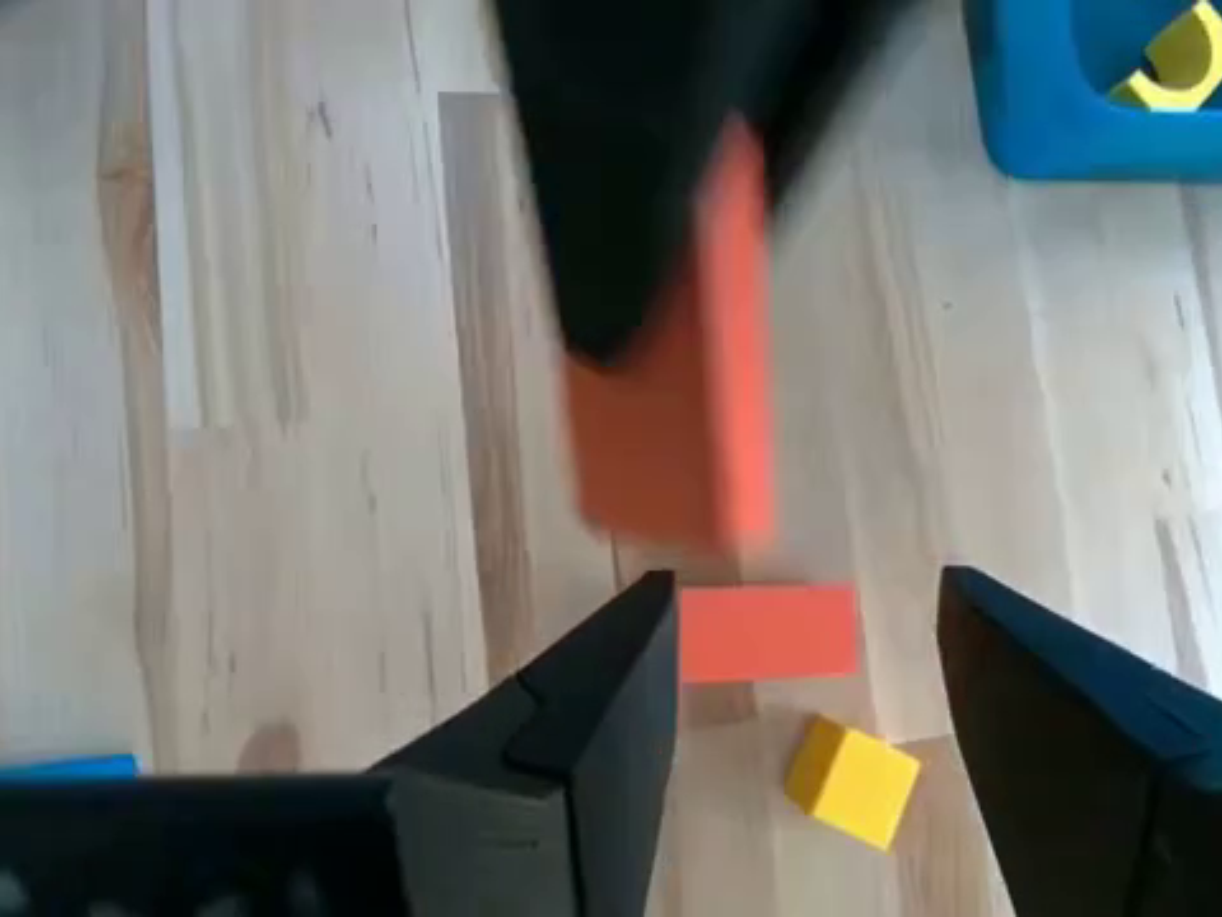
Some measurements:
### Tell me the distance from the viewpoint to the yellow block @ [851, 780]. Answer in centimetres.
Roughly 26.5 centimetres.

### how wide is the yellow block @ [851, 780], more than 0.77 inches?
Yes.

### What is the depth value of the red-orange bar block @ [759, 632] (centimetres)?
Roughly 26.3 centimetres.

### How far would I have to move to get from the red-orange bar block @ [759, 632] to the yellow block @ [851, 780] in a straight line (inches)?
Roughly 2.2 inches.

